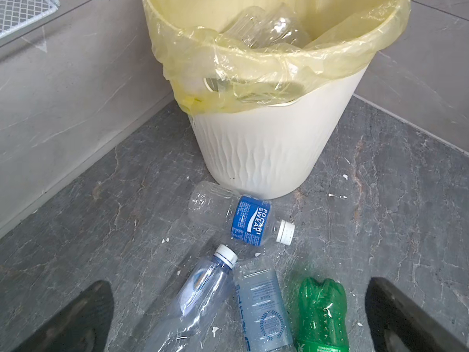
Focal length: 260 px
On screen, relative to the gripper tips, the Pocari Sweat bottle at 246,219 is higher.
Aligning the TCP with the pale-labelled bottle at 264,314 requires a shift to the right.
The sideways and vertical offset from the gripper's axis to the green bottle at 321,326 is 99 mm to the right and 232 mm down.
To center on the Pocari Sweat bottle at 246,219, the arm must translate right.
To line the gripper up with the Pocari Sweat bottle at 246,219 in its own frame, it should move 13 mm to the right and 167 mm down.
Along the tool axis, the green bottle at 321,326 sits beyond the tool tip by 127 mm.
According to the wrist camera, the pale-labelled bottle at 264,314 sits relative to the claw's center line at 224 mm down.
